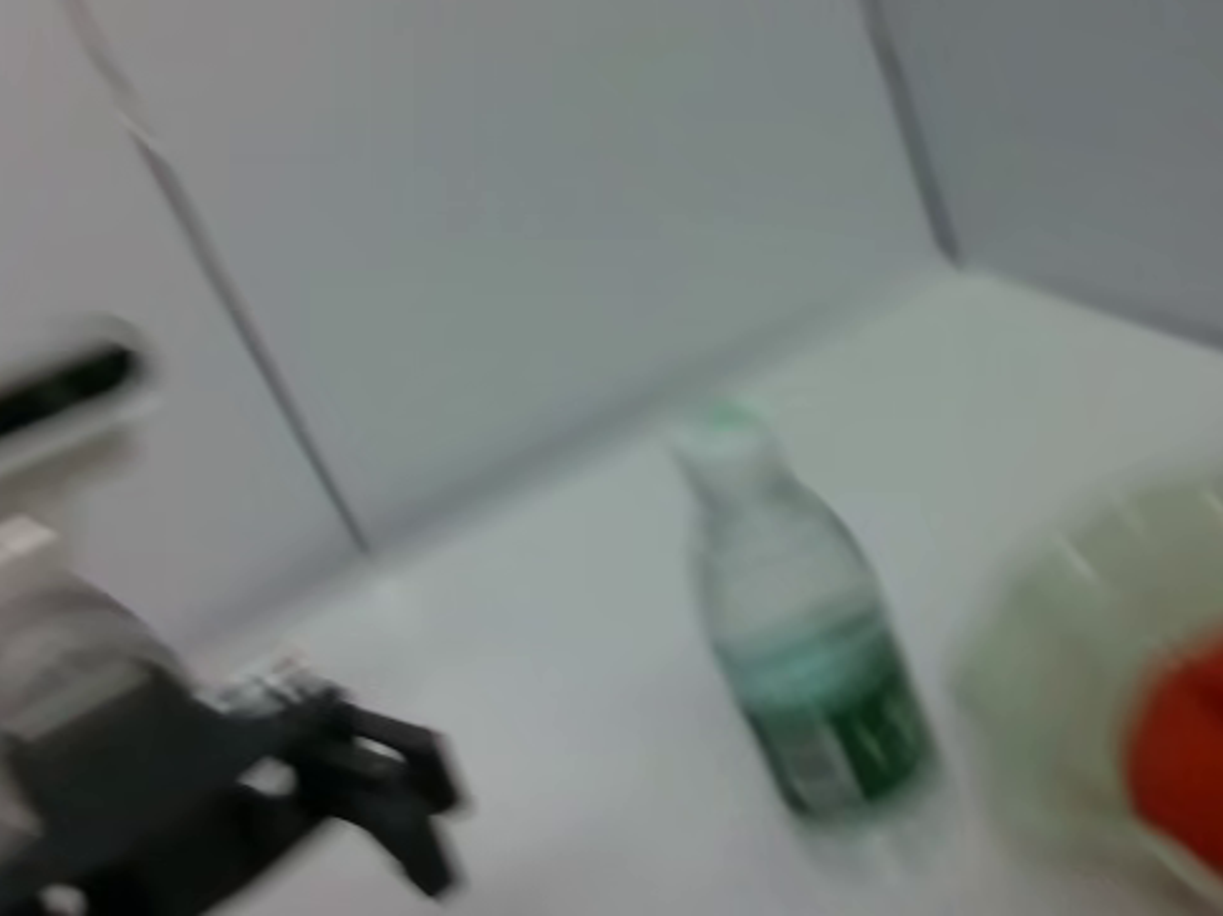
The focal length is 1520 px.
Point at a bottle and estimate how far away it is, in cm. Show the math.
Position in the image: (795, 619)
Edge pixels: (712, 641), (872, 579)
Span in the image = √((872 - 712)² + (641 - 579)²) = 172 px
Physical span ≈ 5.7 cm
Distance from the camera = focal length × physical span / span in the image = 1520 × 5.7 / 172 = 50.4 cm
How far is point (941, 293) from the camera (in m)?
0.931
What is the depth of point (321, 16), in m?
0.816
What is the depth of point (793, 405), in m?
0.867
